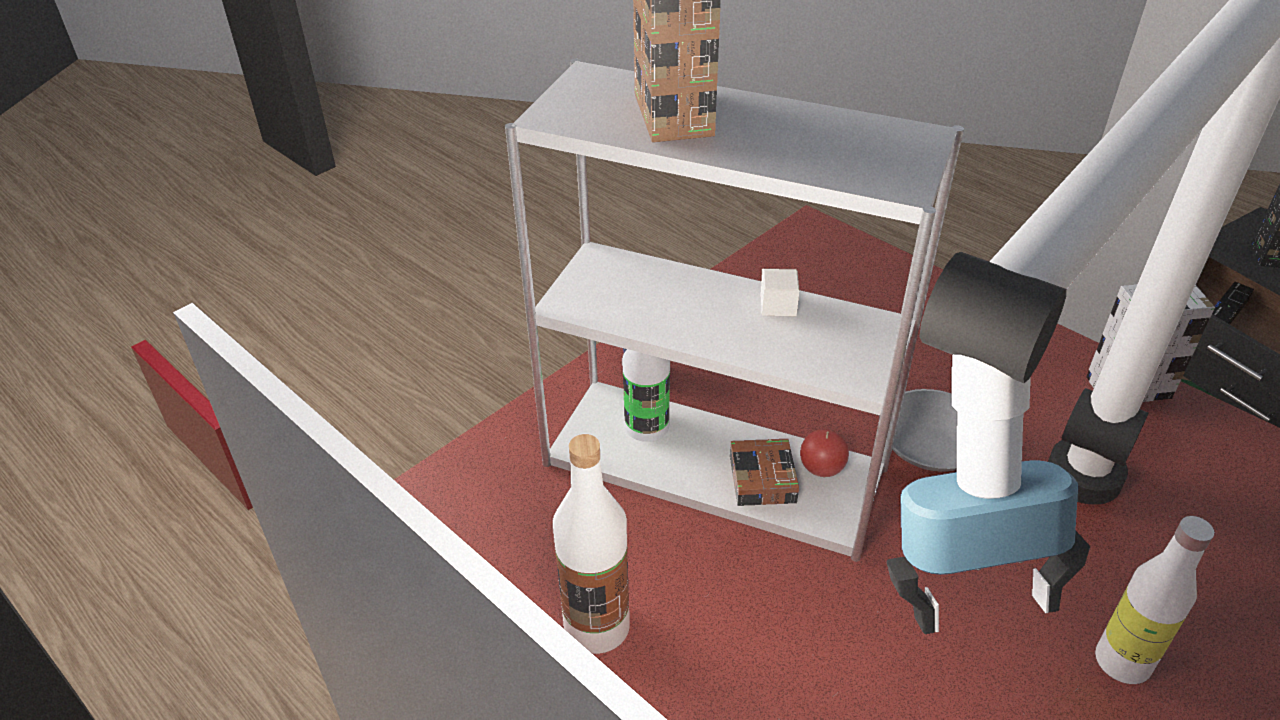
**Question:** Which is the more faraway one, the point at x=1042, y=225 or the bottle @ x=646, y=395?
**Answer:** the bottle @ x=646, y=395

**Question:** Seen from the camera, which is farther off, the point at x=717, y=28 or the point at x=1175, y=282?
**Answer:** the point at x=1175, y=282

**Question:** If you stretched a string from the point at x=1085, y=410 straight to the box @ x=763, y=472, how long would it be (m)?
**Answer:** around 0.40m

